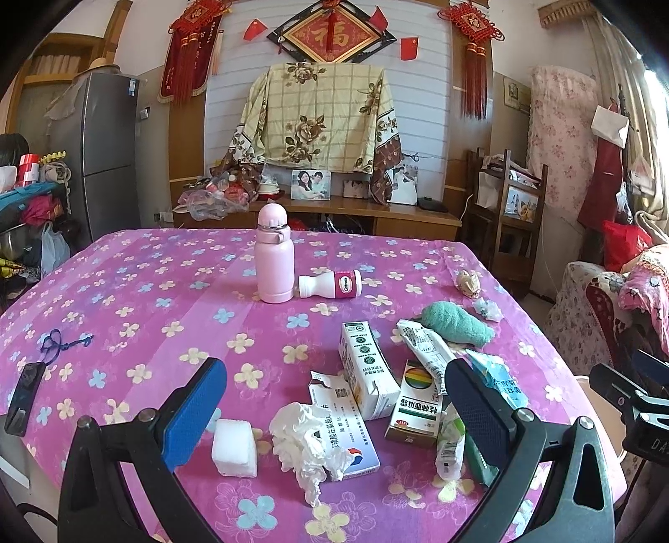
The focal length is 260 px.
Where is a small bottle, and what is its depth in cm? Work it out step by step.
Location: (333, 283)
Opposite edges: (299, 287), (361, 283)
Span in the image = sqrt((361 - 299)^2 + (287 - 283)^2) = 62 px
Real span: about 10.9 cm
Distance from the camera = focal length * real span / span in the image = 260 * 10.9 / 62 = 45.7 cm
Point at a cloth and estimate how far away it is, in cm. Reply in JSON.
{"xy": [307, 115], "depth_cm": 133.8}
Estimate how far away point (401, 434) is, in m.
0.215
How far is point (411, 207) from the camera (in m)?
1.588
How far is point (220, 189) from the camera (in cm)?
140.6
